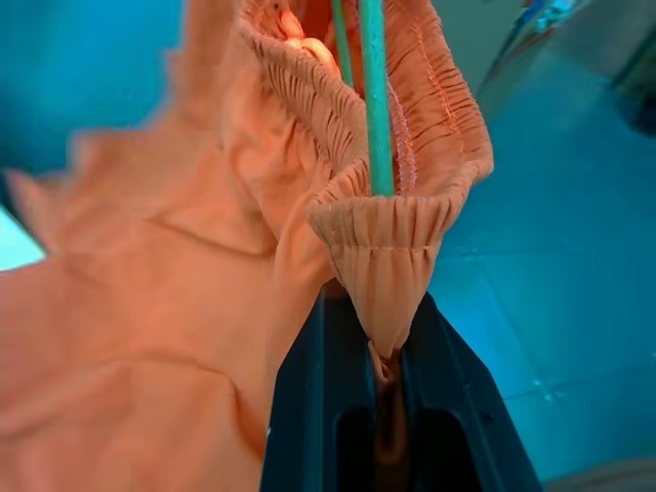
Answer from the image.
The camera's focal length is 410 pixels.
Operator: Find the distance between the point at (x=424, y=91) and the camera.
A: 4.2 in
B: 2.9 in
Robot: A
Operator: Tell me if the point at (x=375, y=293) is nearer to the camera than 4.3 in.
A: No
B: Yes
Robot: B
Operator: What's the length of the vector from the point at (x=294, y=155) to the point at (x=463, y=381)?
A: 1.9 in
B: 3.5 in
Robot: B
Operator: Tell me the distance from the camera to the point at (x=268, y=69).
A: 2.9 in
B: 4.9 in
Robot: B
